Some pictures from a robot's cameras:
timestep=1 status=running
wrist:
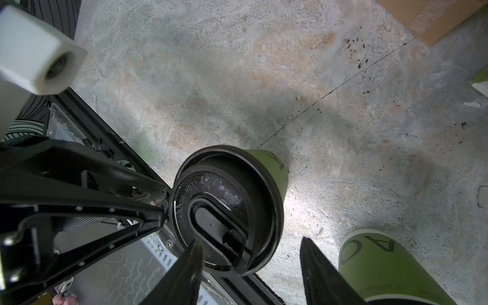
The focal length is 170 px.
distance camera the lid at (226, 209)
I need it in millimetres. 105
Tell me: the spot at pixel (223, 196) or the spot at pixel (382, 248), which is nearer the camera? spot at pixel (223, 196)
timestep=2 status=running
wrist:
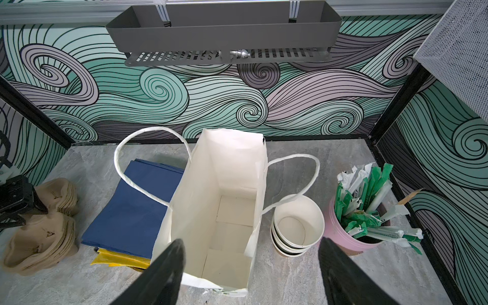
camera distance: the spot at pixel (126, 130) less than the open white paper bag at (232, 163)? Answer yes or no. no
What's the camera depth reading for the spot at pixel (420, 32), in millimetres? 427
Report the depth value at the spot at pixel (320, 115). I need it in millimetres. 625
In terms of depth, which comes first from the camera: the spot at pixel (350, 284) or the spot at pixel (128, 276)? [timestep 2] spot at pixel (350, 284)
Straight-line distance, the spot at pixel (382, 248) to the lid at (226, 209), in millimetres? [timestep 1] 138
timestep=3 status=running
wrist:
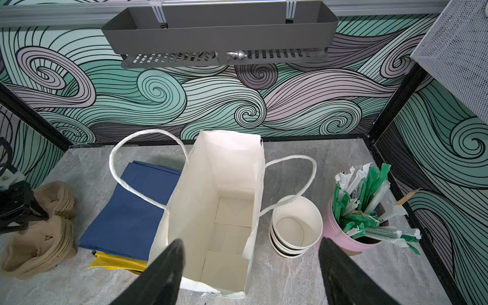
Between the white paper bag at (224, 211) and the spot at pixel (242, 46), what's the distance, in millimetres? 386
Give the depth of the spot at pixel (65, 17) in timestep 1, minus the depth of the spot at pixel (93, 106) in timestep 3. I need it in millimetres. -213
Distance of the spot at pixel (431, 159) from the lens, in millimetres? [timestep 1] 161
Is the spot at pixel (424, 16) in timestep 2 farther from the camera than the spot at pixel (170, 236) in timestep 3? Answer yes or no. yes
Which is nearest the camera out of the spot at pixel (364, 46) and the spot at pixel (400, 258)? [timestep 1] spot at pixel (400, 258)
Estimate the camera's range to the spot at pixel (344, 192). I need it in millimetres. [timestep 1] 192
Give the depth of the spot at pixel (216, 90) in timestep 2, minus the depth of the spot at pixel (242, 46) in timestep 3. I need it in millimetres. 249
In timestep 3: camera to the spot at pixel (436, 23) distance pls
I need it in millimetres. 365
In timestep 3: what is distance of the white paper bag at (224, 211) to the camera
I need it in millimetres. 488
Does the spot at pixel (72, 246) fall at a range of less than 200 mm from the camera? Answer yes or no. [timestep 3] no
